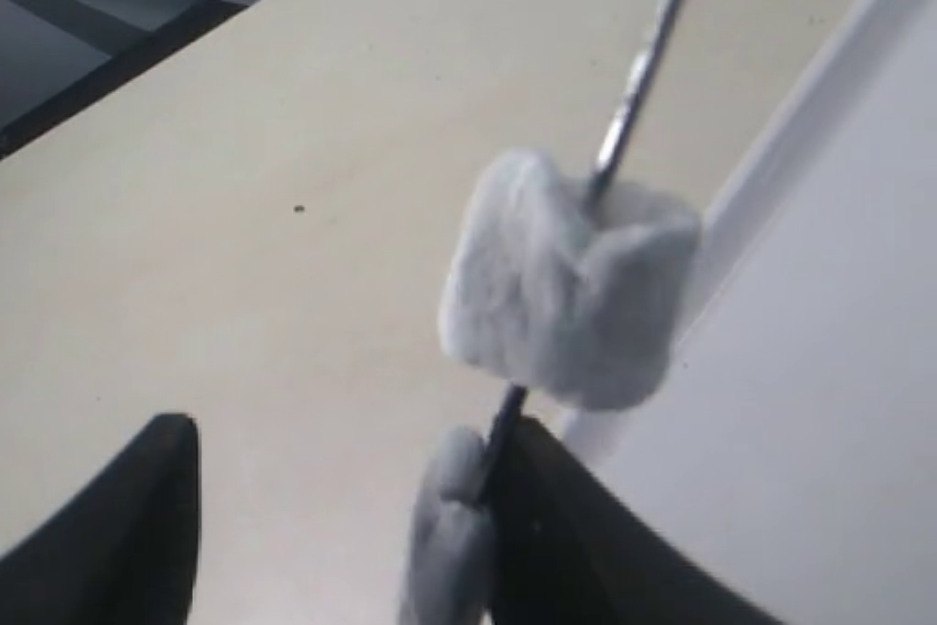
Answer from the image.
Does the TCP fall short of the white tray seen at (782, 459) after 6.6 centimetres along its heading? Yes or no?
yes
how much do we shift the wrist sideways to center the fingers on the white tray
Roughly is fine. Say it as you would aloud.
right: thirteen centimetres
